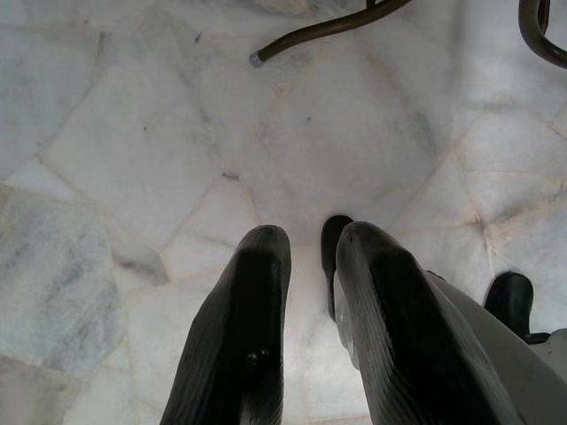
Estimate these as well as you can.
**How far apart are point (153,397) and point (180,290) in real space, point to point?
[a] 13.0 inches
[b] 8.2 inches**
b

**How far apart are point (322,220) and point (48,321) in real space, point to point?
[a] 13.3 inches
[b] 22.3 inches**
b

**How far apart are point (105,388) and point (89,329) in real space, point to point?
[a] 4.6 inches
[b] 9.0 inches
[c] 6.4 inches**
a

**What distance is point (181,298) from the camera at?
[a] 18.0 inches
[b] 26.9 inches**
b

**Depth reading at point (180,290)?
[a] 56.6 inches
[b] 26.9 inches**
b

